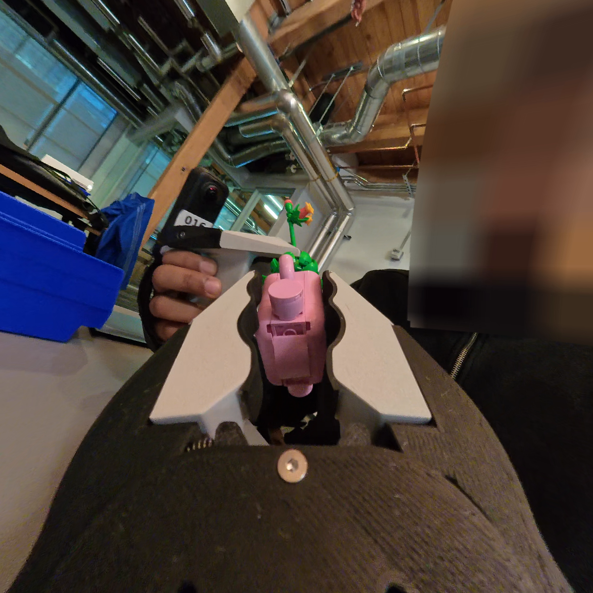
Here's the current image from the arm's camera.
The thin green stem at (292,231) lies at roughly 203 millimetres from the camera.
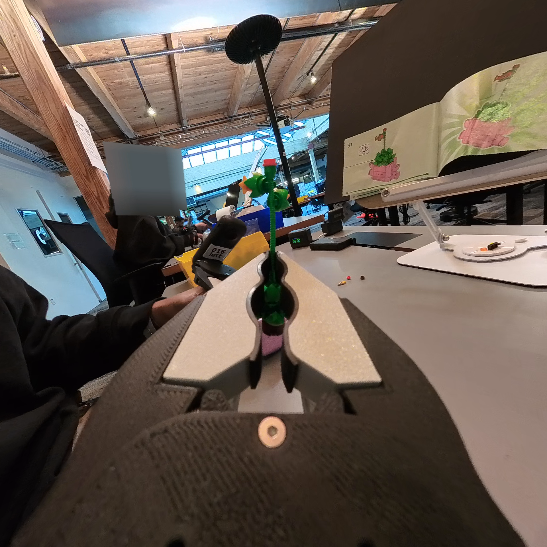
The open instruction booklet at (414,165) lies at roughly 327 millimetres from the camera.
